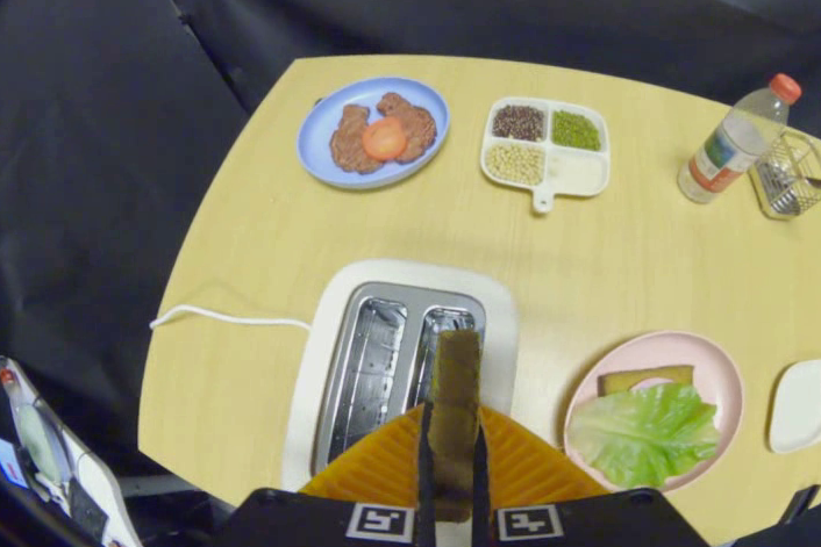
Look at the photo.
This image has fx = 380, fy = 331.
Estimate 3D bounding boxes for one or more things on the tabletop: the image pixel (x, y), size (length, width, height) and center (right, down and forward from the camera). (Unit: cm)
- white divided tray: [566, 172]; [17.0, 15.8, 2.2]; [16.2, -15.0, 41.2] cm
- blue plate: [315, 131]; [20.9, 19.5, 3.2]; [-5.4, -20.9, 46.2] cm

